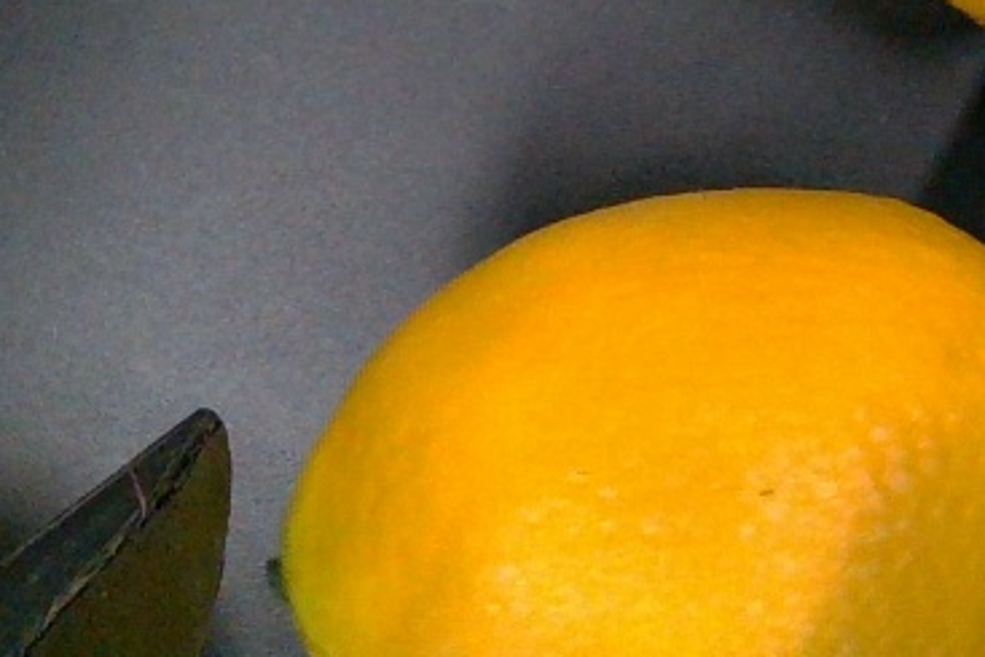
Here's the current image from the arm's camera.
**Question:** What is the depth value of the lemon near column 704, row 505 in centimeters? Roughly is fine.
**Answer:** about 9 cm

